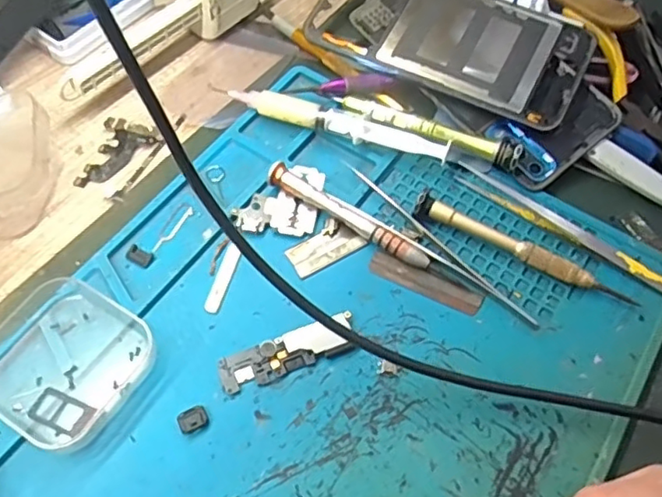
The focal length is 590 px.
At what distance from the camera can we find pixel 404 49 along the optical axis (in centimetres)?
35.1

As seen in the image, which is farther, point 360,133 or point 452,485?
point 360,133

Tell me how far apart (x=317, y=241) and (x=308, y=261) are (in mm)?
13

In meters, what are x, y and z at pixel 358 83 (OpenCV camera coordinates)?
(0.016, -0.097, 0.350)

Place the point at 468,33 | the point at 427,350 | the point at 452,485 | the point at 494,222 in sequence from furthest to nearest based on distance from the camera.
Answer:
1. the point at 468,33
2. the point at 494,222
3. the point at 427,350
4. the point at 452,485

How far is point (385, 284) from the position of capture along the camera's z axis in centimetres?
29.2

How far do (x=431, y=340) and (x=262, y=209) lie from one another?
0.11m

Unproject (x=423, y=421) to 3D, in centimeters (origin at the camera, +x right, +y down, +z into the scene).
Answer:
(4.0, 7.5, 25.8)

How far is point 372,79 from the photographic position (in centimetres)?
34.7

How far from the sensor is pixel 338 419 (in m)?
0.26

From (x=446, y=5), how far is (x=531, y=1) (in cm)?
5.5

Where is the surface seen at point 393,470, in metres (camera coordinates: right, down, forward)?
(0.026, 0.093, 0.248)

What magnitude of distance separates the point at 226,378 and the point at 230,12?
0.754ft

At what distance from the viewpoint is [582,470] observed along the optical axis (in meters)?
0.25

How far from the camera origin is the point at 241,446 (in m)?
0.25

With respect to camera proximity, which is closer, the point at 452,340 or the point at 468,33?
the point at 452,340

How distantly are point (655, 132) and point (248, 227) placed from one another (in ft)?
0.78

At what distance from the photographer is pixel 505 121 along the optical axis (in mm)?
335

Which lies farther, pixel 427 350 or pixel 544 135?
pixel 544 135

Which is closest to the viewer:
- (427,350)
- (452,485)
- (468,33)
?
(452,485)

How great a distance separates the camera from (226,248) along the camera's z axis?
300 mm

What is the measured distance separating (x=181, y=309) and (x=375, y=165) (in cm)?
13.0

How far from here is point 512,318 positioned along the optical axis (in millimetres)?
283
